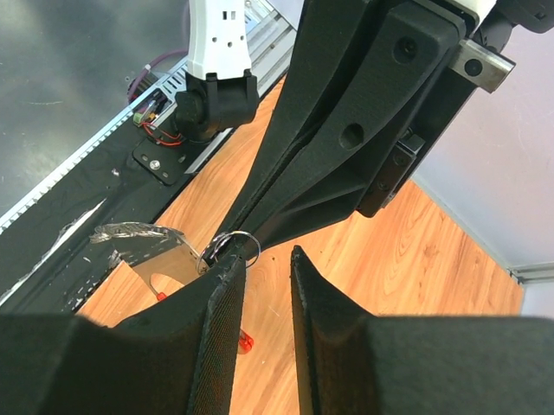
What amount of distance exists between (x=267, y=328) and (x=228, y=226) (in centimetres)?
41.8

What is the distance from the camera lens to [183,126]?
0.509m

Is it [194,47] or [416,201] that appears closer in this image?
[194,47]

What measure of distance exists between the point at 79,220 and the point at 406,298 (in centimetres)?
54.0

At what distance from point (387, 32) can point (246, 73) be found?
0.341m

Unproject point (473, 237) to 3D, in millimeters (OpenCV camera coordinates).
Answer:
(439, 67, 825)

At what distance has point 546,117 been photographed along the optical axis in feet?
1.935

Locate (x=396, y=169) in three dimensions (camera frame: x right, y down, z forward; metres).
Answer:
(0.053, -0.017, 0.164)

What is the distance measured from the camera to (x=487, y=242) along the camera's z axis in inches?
33.56

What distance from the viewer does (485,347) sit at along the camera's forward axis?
3.2cm

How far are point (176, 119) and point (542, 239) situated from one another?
76.8 cm

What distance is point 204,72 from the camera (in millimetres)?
408

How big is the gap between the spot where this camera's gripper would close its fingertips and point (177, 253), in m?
0.043

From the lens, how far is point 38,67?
0.483m

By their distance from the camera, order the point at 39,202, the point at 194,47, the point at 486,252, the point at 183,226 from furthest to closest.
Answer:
the point at 486,252 → the point at 183,226 → the point at 39,202 → the point at 194,47

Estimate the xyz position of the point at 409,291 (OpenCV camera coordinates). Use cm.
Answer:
(24.2, 15.3, 67.4)

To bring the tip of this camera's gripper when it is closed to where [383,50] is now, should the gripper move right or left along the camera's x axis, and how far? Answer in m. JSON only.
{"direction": "right", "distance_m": 0.039}

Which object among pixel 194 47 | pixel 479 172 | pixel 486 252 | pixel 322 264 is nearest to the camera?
pixel 194 47

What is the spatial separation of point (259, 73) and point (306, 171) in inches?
21.77

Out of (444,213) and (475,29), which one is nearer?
(475,29)

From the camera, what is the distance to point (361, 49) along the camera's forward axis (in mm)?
132

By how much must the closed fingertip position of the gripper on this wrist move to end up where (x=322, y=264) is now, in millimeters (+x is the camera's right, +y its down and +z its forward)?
(78, 73, 455)

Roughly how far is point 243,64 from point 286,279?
0.314 m

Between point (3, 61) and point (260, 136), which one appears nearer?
point (3, 61)

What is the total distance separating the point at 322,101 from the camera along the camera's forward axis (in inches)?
5.46

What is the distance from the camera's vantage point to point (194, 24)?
1.317 feet

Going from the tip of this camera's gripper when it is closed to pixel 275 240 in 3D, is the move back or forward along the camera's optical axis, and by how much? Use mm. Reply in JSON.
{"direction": "forward", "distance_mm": 22}
